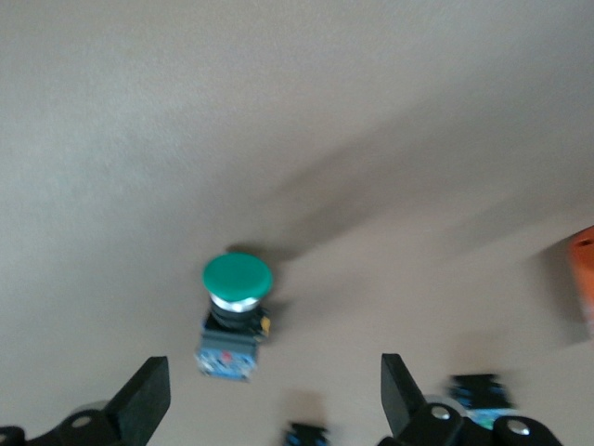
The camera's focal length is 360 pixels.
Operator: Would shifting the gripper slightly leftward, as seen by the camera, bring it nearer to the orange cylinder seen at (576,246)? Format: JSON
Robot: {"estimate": "no"}
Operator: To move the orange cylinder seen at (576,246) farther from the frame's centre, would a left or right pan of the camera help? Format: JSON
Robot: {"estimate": "left"}
